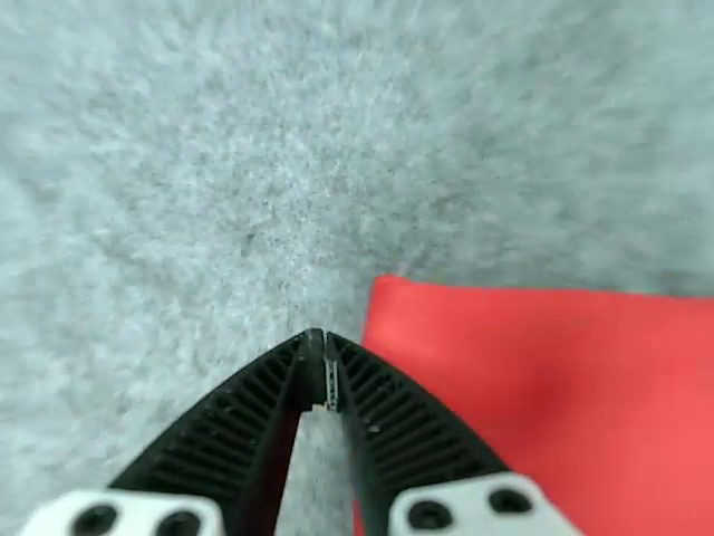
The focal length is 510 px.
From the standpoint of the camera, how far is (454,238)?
15.9cm

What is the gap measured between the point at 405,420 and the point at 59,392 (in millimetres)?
116

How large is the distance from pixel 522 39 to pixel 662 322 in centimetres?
9.9

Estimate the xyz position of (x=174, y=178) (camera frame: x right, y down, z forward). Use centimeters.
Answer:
(-4.9, -2.4, 14.8)

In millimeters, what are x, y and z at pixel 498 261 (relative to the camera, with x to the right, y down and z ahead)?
(49, 0, 162)

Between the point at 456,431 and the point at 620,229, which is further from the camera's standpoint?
the point at 620,229

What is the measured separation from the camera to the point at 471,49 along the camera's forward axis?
5.90 inches

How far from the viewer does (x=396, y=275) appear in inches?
6.29

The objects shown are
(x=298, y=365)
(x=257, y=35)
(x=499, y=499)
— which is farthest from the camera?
(x=257, y=35)

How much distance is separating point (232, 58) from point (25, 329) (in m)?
0.100

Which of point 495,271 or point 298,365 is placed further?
point 495,271

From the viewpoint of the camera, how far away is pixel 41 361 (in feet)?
0.501

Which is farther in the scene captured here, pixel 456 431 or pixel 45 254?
pixel 45 254

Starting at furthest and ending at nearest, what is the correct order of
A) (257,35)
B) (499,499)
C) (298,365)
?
(257,35)
(298,365)
(499,499)

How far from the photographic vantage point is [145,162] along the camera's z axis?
14.7 cm

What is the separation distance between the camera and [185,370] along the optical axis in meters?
0.157

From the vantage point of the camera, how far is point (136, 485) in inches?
3.10

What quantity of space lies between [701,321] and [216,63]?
0.170 metres

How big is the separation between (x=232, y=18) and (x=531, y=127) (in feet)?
0.307

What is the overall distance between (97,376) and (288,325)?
6.0 cm

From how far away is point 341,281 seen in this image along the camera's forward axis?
15.8cm

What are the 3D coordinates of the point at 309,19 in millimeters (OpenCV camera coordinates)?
(-10, -68, 144)

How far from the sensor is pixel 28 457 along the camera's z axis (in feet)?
0.518
